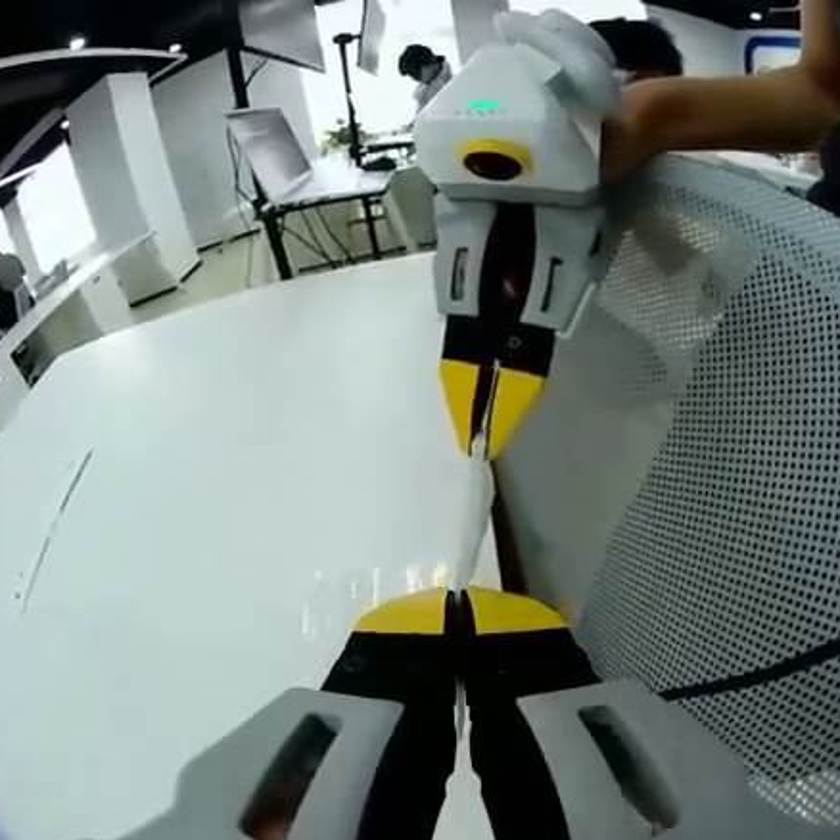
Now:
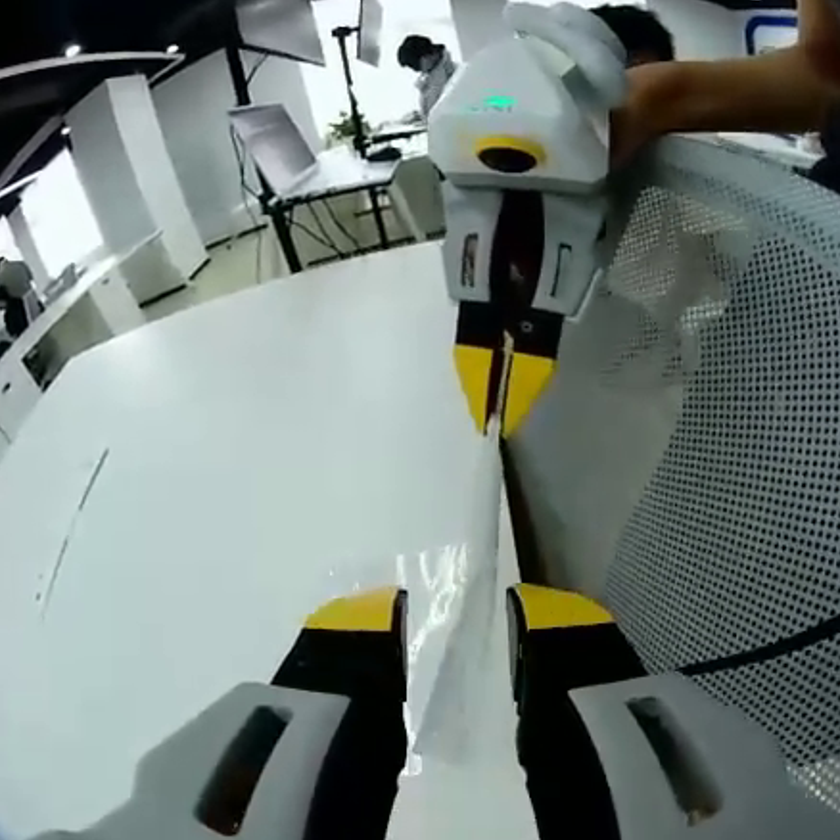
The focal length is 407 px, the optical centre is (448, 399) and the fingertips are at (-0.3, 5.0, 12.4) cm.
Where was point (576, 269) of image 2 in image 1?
[567, 284]
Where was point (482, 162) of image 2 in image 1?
[468, 168]
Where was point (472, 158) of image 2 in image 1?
[458, 163]
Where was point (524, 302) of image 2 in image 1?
[513, 316]
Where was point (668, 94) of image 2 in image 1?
[665, 111]
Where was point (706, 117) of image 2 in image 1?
[704, 136]
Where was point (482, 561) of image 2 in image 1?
[464, 581]
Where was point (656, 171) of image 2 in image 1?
[653, 190]
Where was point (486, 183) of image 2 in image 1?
[478, 194]
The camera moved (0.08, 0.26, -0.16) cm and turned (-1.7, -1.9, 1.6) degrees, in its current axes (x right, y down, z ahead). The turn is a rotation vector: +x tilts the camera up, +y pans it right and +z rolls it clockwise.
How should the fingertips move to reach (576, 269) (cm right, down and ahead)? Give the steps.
In image 1: (567, 284)
Lens distortion: small
With the camera's turn undone = (567, 284) rotated by (1.7, 1.9, -1.6) degrees = (579, 266)
Parallax in x = 579 − 576 = 3 px, too small to triangulate
Estimated depth ≈ 17.4 cm
Right of the camera ≈ 5.9 cm
Down from the camera ≈ -6.0 cm
From the fingertips = (right, down, depth) − fingertips = (5.9, -6.0, 17.4) − (-0.3, 5.0, 12.4) = (6.2, -11.0, 5.0) cm
Would the fingertips close on that exact spot? no
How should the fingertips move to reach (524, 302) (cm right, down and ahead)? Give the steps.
In image 1: (513, 316)
Lens distortion: small
With the camera's turn undone = (513, 316) rotated by (1.7, 1.9, -1.6) degrees = (525, 301)
Parallax in x = 525 − 524 = 1 px, too small to triangulate
Estimated depth ≈ 18.9 cm
Right of the camera ≈ 3.6 cm
Down from the camera ≈ -4.7 cm
From the fingertips = (right, down, depth) − fingertips = (3.6, -4.7, 18.9) − (-0.3, 5.0, 12.4) = (3.9, -9.7, 6.5) cm
Would the fingertips close on that exact spot? no
